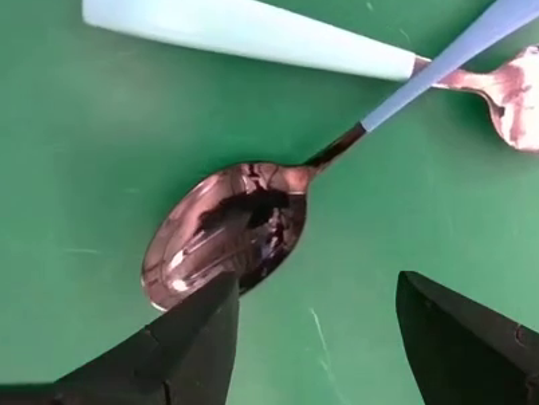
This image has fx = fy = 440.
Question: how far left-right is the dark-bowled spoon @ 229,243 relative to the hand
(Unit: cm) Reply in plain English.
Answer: It's 3.0 cm to the left.

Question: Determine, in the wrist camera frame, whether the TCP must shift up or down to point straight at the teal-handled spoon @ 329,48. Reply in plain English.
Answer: Move up in the image.

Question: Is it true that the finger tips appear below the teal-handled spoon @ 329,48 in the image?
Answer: Yes.

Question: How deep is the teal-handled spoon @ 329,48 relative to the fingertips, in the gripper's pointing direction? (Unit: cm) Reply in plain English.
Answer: About 6.0 cm along the axis.

